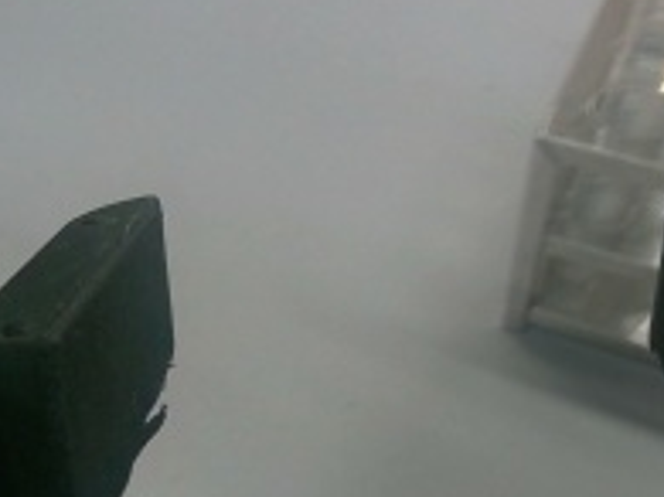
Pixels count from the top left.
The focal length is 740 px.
Looking at this photo, what's the depth of the spot at column 22, row 56?
[a] 65.2 centimeters
[b] 32.2 centimeters
[c] 7.9 centimeters
[d] 15.9 centimeters
[b] 32.2 centimeters
Q: distance between the spot at column 342, row 52 and the spot at column 498, row 325?
[a] 15.0 centimeters
[b] 8.3 centimeters
[c] 4.7 centimeters
[a] 15.0 centimeters
From the viewpoint of this shot, is the spot at column 498, row 325 under 30 centimeters away?
[a] Yes
[b] No
[a] Yes
So how far away from us is the spot at column 25, row 372 in this picture?
[a] 7.0 centimeters
[b] 12.8 centimeters
[c] 23.2 centimeters
[a] 7.0 centimeters
What's the z-distance of the spot at column 457, row 205 from the camera?
[a] 45.9 centimeters
[b] 13.6 centimeters
[c] 25.0 centimeters
[d] 7.4 centimeters
[c] 25.0 centimeters
How far do you reckon the spot at column 457, row 205 is from the spot at column 192, row 35?
[a] 15.2 centimeters
[b] 9.1 centimeters
[a] 15.2 centimeters
How far would I have to move to get from the spot at column 25, row 372 to the spot at column 318, row 335 in a straight line?
[a] 27.6 centimeters
[b] 15.0 centimeters
[b] 15.0 centimeters
what depth is the spot at column 192, row 35 at
[a] 20.9 centimeters
[b] 51.3 centimeters
[c] 80.3 centimeters
[d] 32.7 centimeters
[d] 32.7 centimeters
